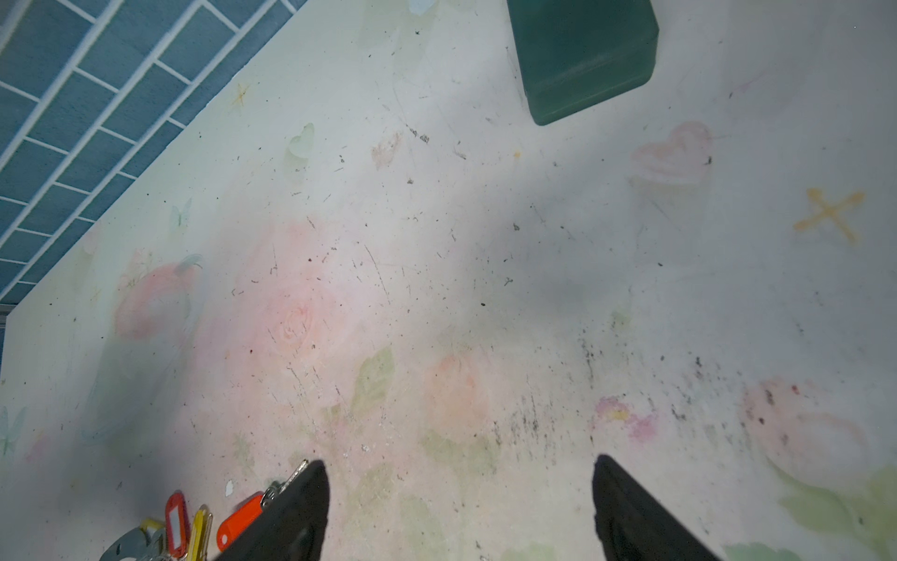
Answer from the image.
Prompt: If a background remover erased everything farther away than the nearer of the yellow key located at (x=201, y=530) and the dark green block located at (x=587, y=43), would the yellow key located at (x=201, y=530) be erased?
A. no
B. yes
Response: B

Prompt: If someone meant to list the yellow key located at (x=201, y=530) and the dark green block located at (x=587, y=43) from right to left but mistakenly went left to right, which would they name first, the yellow key located at (x=201, y=530) or the dark green block located at (x=587, y=43)?
A. the dark green block
B. the yellow key
Response: B

Prompt: If the dark green block located at (x=587, y=43) started tipping sideways toward the yellow key located at (x=201, y=530), which side of the dark green block located at (x=587, y=43), right or left as the camera sees it, would need a brace?
A. right
B. left
Response: B

Prompt: A rangefinder aimed at the yellow key located at (x=201, y=530) accidentally measured the dark green block located at (x=587, y=43) instead. Is the resulting reading for the yellow key located at (x=201, y=530) too high or too low?
A. too low
B. too high
Response: A

